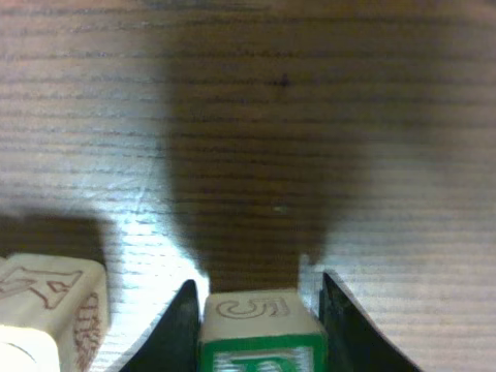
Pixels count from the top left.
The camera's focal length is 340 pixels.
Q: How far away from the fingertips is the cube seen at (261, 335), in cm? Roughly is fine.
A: 2 cm
